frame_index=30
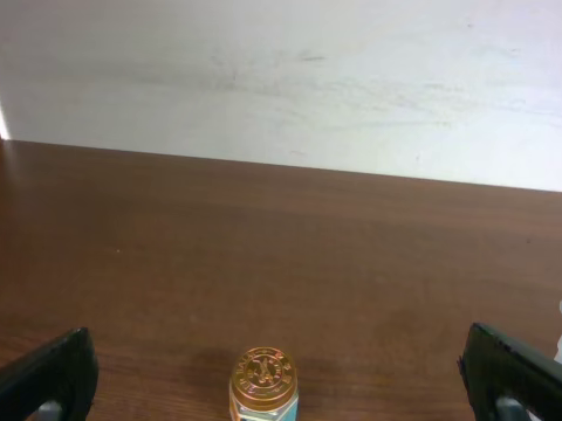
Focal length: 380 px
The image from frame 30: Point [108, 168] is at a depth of 588 millimeters.
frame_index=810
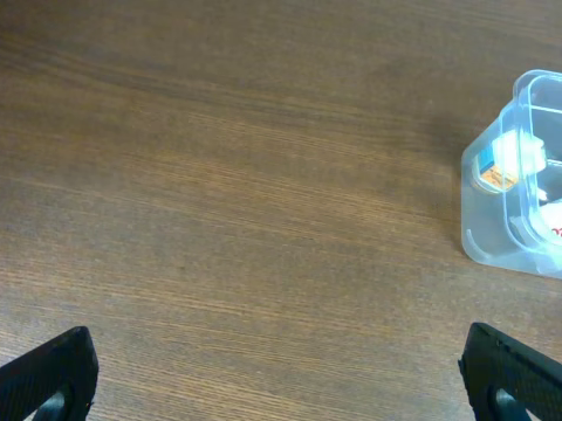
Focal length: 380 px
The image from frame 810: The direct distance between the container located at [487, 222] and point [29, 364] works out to 314 millimeters.
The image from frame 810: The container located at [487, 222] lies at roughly 302 millimeters from the camera.
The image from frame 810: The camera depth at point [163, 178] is 322 millimeters.
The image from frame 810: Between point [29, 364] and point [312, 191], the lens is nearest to point [29, 364].
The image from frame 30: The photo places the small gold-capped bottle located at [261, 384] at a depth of 220 millimeters.
